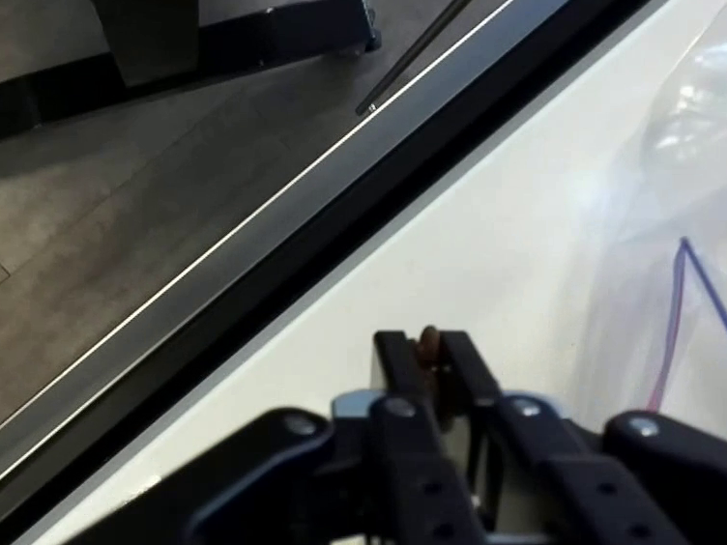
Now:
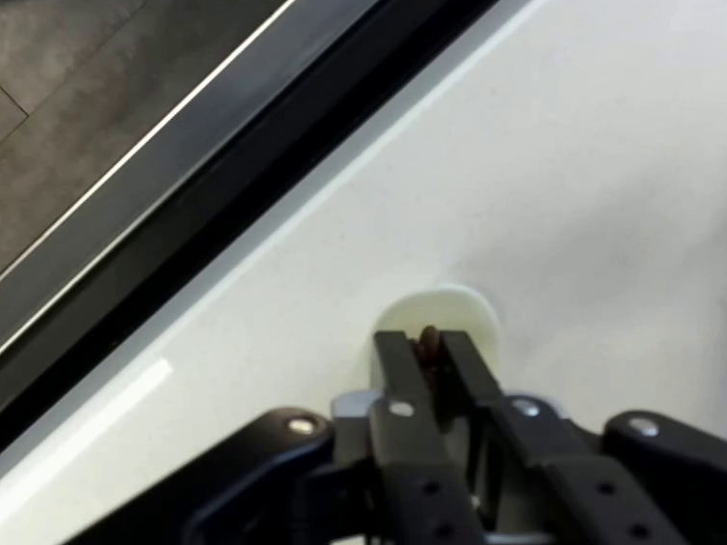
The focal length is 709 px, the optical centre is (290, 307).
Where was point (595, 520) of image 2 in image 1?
on the gripper
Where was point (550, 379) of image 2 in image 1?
hidden
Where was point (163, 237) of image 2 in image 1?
[150, 377]
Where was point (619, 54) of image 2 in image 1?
[452, 266]
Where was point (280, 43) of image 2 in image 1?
[239, 247]
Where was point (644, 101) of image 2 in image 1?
[470, 295]
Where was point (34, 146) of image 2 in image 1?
[12, 302]
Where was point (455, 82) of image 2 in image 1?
[350, 280]
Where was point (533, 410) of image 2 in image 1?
on the gripper
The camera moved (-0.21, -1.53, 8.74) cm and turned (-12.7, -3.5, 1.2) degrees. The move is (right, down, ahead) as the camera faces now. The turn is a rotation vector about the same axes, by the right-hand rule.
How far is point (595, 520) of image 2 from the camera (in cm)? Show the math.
Same point in image 1: it moves with the camera, so can't triangulate
Depth ~ 9.0 cm
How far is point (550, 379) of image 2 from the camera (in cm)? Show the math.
Same point in image 1: hidden, so can't triangulate
Depth ~ 19.6 cm
